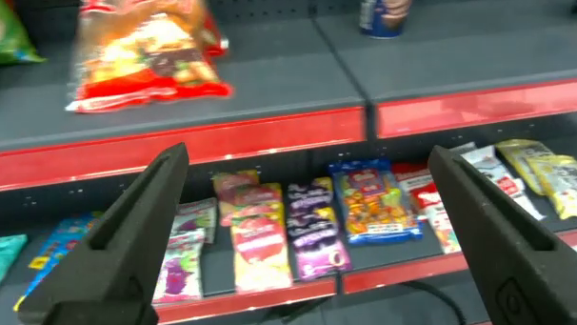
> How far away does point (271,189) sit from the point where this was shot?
Roughly 77 centimeters.
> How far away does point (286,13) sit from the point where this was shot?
Roughly 55 centimeters.
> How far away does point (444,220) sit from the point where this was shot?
Roughly 68 centimeters.
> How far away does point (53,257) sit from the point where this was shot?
Roughly 65 centimeters.
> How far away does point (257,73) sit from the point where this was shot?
Roughly 41 centimeters.
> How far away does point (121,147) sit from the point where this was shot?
Roughly 33 centimeters.
